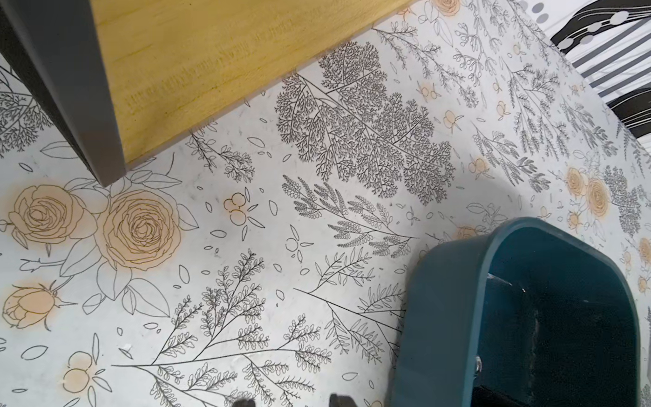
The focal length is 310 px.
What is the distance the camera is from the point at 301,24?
205 mm

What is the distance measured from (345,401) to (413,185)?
0.181 m

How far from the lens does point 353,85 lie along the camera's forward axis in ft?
0.762

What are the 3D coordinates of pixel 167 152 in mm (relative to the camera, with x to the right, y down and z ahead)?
(-86, -26, 162)

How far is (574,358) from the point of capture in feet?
0.854

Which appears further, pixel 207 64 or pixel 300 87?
pixel 300 87

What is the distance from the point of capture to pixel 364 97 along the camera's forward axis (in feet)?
0.774

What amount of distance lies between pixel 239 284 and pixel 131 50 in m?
0.125

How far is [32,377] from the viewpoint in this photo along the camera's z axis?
0.382 feet

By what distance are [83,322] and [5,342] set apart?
2.9 centimetres

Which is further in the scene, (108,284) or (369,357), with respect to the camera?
(369,357)

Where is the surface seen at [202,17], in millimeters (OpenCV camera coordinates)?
(-68, -95, 173)

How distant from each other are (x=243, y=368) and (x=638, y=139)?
0.529 m

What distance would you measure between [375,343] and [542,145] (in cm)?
25.5

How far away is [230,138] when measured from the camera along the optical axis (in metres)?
0.181

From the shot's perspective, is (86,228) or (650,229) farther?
(650,229)

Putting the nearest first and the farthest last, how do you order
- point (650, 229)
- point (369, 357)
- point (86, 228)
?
point (86, 228) < point (369, 357) < point (650, 229)

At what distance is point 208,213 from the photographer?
0.549 ft

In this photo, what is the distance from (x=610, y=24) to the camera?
367 mm

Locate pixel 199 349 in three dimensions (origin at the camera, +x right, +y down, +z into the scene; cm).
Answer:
(-6.7, 7.3, 15.3)

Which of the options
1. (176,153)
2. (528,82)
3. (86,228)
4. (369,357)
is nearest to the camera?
(86,228)

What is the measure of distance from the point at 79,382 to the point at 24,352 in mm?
26

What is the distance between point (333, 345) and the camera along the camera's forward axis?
192 mm
